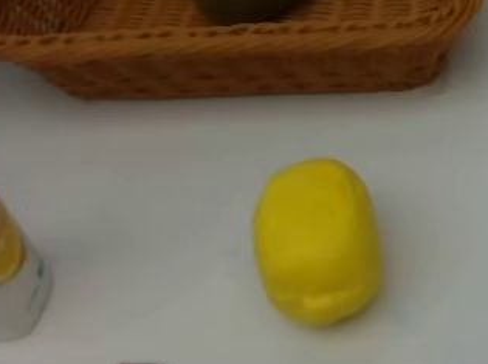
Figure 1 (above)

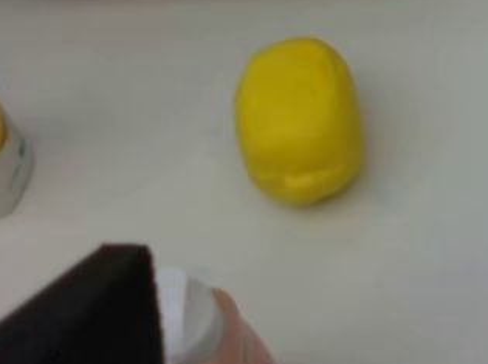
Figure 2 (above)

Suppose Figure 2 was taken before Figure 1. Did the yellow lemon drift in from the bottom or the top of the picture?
The top
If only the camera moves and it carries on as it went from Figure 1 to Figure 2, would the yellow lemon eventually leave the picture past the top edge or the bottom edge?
The top edge
